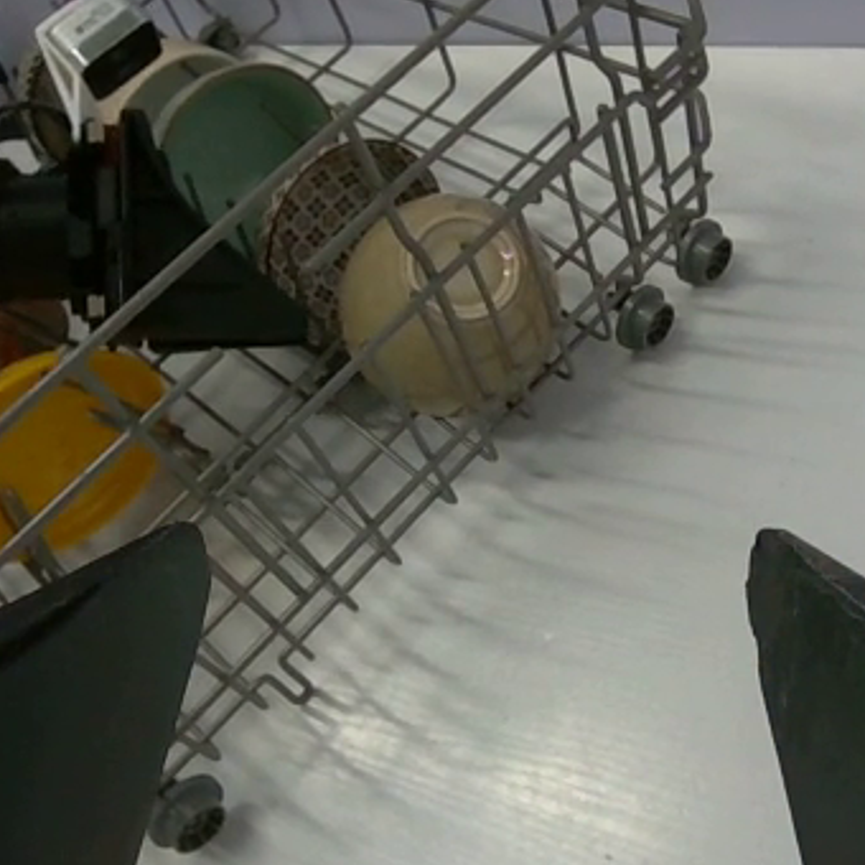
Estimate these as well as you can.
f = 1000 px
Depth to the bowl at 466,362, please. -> The z-distance from the camera to the bowl at 466,362 is 46.0cm.
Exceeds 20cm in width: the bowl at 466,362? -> no
